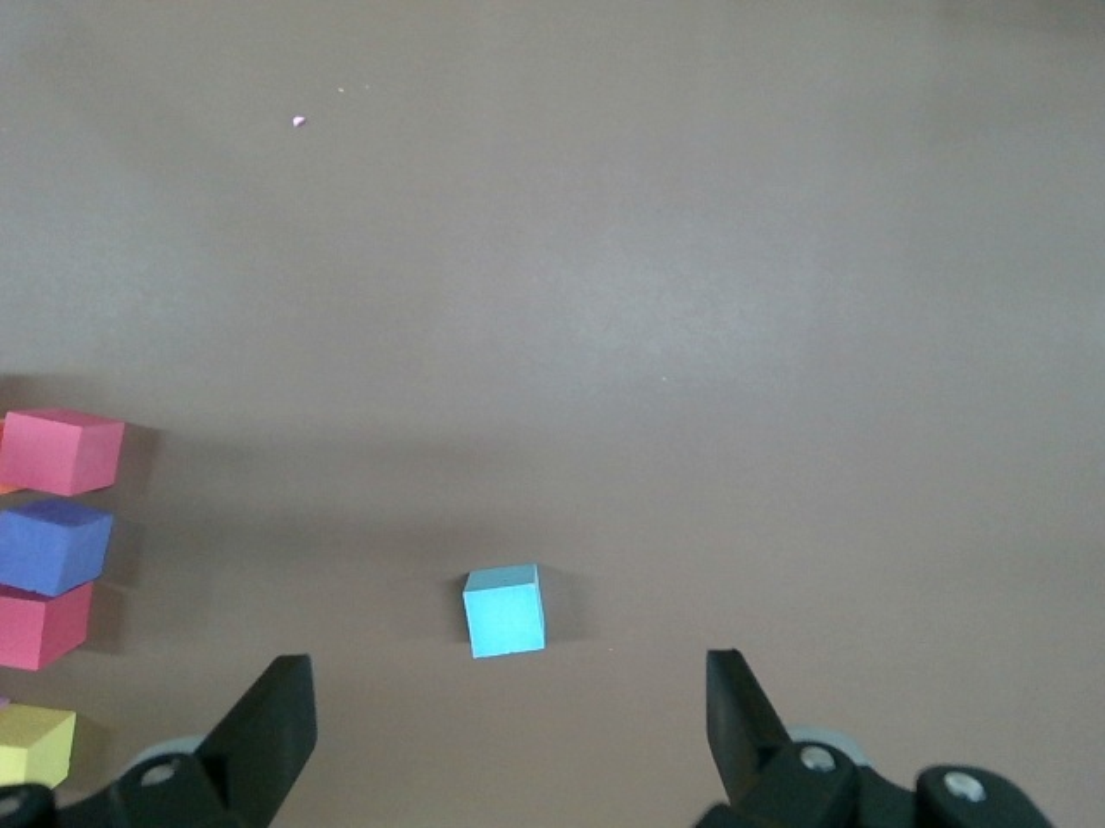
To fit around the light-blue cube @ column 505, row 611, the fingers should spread 6.2 centimeters.
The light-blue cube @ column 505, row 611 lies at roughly 55.9 centimeters from the camera.
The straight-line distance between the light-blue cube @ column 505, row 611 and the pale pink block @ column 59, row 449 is 38.6 centimeters.
